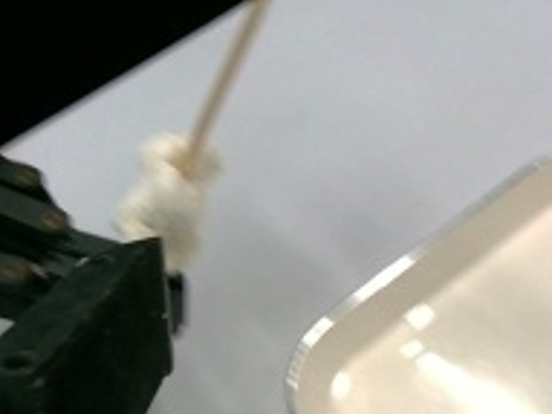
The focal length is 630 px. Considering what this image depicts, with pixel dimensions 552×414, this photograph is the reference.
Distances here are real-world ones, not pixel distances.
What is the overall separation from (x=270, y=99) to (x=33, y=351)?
12.81 inches

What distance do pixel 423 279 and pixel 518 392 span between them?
5.3cm

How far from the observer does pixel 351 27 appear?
0.409 meters

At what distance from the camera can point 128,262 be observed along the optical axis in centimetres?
9.1

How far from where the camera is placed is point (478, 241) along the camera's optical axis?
225 mm

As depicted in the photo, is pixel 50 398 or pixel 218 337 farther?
pixel 218 337

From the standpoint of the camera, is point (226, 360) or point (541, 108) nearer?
point (226, 360)

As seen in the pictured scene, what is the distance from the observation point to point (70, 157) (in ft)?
1.409

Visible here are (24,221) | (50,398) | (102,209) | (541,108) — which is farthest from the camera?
(102,209)

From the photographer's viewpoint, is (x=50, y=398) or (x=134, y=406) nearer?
(x=50, y=398)

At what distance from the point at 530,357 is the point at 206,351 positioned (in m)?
0.127

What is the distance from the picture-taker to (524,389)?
18.4cm

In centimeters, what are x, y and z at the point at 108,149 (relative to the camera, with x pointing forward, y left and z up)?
(41.8, 10.5, 3.6)

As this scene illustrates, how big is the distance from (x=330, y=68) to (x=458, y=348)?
22.1 centimetres

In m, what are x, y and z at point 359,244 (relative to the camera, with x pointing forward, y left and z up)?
(0.263, -0.036, -0.016)

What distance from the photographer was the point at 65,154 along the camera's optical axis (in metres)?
0.438

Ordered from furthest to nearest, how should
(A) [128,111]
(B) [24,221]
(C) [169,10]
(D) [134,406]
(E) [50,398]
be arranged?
1. (C) [169,10]
2. (A) [128,111]
3. (B) [24,221]
4. (D) [134,406]
5. (E) [50,398]

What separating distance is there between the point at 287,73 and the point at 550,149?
0.616 ft

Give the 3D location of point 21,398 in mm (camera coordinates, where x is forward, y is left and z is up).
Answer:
(63, 24, -19)

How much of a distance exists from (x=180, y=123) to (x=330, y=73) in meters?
0.100

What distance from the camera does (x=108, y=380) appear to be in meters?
0.079

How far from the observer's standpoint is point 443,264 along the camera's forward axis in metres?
0.223

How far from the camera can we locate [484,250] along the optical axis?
8.91 inches
